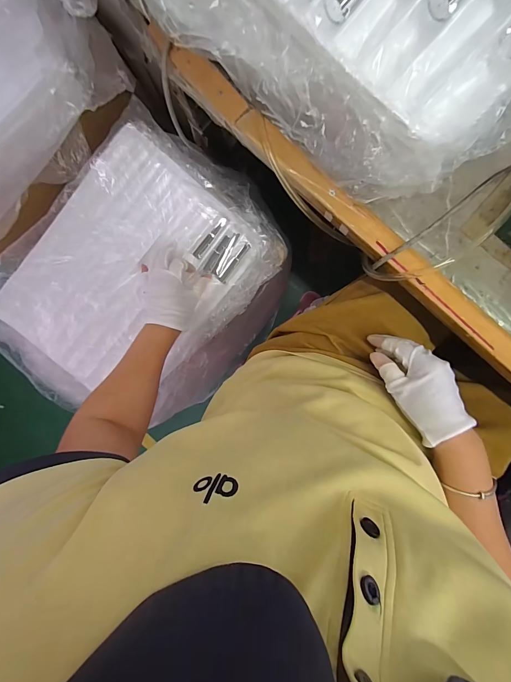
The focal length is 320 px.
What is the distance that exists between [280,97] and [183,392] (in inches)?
20.98

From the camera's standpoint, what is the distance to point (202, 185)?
539mm

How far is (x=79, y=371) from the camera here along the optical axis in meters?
0.61

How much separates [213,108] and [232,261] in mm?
232

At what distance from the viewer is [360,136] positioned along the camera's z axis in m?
0.27

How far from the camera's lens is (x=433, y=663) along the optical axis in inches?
6.40

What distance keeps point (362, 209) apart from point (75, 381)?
57.9cm

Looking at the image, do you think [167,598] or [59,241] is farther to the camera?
[59,241]

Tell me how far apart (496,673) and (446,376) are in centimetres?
24.6

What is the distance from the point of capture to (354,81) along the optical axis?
9.95 inches

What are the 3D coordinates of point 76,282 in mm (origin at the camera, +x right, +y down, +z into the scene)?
(-330, -108, 595)

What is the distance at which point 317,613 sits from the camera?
0.526ft

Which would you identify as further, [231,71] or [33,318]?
[33,318]

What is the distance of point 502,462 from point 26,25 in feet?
2.87

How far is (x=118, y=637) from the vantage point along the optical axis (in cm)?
13.6

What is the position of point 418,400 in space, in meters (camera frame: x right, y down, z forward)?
(0.176, 0.064, 0.351)

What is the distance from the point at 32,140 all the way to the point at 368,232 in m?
0.51

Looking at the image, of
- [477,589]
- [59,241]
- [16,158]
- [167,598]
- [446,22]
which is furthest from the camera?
[59,241]

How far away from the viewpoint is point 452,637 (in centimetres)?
17.1

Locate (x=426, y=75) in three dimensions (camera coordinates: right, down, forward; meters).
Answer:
(0.135, -0.209, 0.254)

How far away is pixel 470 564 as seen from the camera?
0.656 feet

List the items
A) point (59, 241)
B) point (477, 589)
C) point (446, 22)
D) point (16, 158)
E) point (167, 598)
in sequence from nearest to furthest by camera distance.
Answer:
point (167, 598)
point (477, 589)
point (446, 22)
point (16, 158)
point (59, 241)

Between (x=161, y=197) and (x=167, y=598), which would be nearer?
(x=167, y=598)
